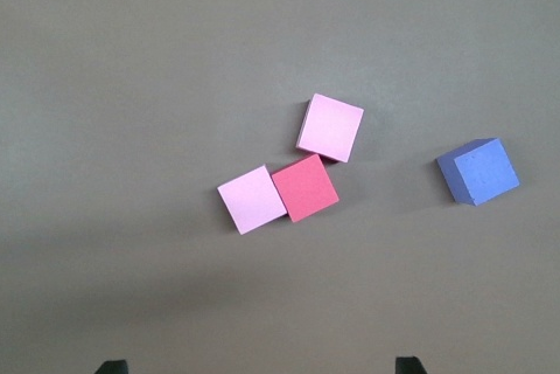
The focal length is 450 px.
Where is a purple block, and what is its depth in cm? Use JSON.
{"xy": [480, 170], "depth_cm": 51.6}
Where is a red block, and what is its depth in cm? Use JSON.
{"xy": [307, 186], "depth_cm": 51.1}
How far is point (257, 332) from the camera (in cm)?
58.9
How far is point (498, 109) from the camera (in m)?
0.571
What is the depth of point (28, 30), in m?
0.540
